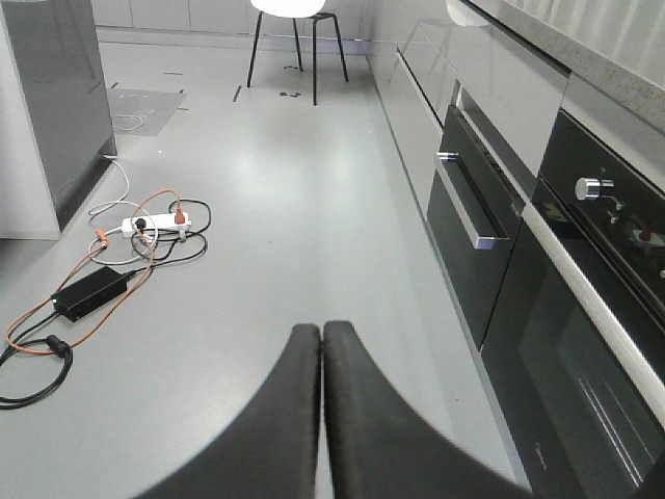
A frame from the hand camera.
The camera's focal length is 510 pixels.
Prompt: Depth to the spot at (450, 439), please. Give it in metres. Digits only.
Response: 1.14

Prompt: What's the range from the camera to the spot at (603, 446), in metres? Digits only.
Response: 0.73

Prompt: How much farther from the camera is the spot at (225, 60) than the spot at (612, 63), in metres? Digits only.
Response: 2.85

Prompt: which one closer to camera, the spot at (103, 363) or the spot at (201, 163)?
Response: spot at (103, 363)

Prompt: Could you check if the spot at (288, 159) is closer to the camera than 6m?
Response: yes

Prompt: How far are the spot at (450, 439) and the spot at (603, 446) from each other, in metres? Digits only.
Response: 0.46

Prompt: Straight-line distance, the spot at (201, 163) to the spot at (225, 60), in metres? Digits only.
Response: 1.57

